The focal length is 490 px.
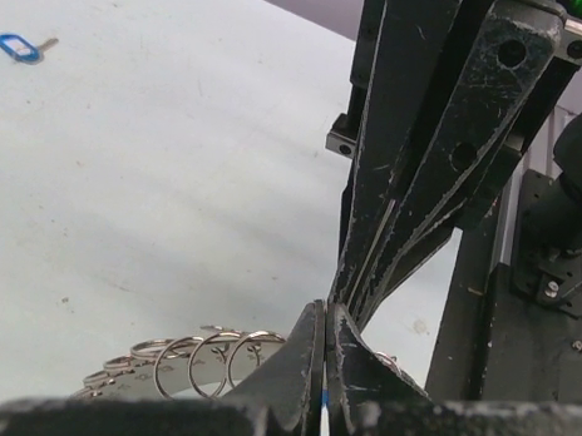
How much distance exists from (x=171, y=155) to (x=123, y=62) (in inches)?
5.95

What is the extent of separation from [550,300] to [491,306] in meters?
0.06

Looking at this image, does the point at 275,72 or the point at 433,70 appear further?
the point at 275,72

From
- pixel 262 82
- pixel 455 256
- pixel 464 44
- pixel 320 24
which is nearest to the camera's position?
pixel 464 44

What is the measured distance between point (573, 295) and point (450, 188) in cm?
34.1

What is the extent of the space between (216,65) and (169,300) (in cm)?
31.8

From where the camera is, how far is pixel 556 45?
0.441 ft

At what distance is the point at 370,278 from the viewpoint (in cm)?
16.9

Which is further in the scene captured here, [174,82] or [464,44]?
[174,82]

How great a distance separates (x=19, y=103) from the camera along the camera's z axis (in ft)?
1.50

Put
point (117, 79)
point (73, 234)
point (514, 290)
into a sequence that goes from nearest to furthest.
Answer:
point (73, 234), point (514, 290), point (117, 79)

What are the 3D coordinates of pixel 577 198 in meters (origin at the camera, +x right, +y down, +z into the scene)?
(0.258, -0.018, 0.422)

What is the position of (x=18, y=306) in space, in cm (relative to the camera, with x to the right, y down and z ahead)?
(-17.5, 5.7, 32.4)

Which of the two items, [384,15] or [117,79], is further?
[117,79]

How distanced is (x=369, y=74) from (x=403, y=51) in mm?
31

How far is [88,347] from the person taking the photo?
313 mm

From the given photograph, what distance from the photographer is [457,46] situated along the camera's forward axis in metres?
0.15

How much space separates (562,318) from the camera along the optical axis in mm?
408

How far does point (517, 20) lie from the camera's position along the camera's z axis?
0.13 metres

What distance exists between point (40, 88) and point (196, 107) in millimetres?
139

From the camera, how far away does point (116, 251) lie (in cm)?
36.9

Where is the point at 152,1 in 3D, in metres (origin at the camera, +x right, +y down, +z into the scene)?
(-0.170, -0.266, 0.639)

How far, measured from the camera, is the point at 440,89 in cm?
15.3
